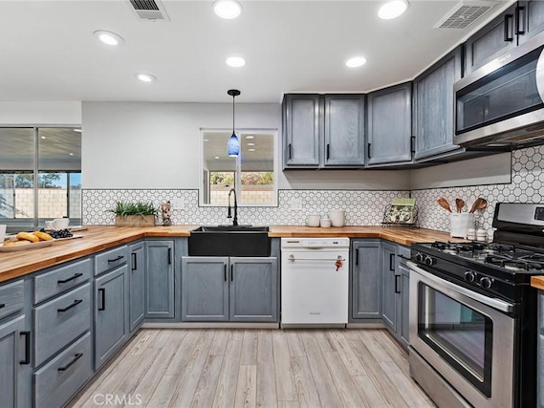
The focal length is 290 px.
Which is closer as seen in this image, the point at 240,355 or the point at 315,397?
the point at 315,397

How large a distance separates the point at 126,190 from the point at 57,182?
104 centimetres

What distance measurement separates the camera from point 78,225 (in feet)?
11.8

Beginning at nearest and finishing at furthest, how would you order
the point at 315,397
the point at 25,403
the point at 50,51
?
the point at 25,403
the point at 315,397
the point at 50,51

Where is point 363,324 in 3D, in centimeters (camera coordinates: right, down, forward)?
(87, 115, 274)

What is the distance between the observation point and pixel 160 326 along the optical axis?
2.69 meters

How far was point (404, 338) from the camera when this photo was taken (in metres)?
2.27

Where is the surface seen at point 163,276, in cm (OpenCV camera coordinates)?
(-102, 69, 266)

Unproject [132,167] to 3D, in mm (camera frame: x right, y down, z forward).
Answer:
(-1655, -429, 3324)

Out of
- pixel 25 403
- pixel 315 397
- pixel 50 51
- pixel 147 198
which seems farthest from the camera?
pixel 147 198

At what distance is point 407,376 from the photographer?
202 centimetres

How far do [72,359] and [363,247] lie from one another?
7.66ft

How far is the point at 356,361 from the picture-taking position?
2192mm

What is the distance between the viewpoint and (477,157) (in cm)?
238

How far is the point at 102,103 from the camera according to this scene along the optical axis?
330 cm

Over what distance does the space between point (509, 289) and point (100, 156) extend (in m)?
3.77

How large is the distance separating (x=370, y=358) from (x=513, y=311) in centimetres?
129

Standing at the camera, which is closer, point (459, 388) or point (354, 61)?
point (459, 388)

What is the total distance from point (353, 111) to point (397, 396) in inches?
98.3

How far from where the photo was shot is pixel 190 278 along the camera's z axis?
2659 mm

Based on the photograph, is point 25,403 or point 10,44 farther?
point 10,44

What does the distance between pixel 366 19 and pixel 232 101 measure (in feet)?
5.94

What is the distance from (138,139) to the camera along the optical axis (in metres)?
3.32
